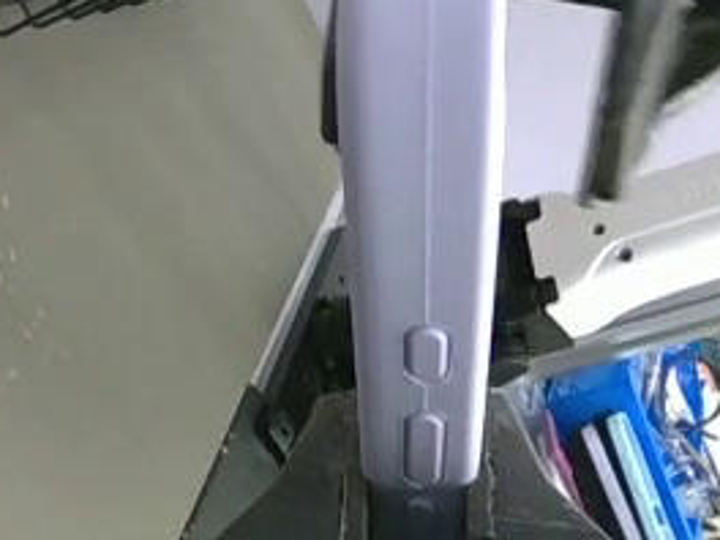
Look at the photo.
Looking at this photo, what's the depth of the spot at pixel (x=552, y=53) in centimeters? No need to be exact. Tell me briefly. It's roughly 83 centimetres from the lens.
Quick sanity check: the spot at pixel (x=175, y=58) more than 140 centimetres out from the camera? nope
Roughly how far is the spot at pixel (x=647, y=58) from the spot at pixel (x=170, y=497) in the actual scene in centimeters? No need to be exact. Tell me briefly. Roughly 38 centimetres in a straight line.
